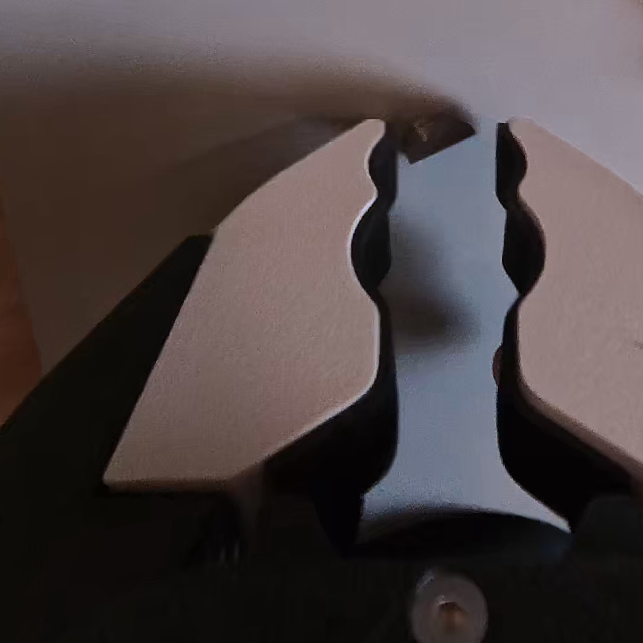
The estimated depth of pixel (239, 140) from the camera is 16 cm.
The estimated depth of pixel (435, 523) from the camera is 18 cm.
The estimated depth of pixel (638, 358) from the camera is 7 cm.
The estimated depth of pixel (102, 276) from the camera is 18 cm.
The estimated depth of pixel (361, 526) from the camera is 19 cm.
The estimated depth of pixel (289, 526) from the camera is 7 cm.
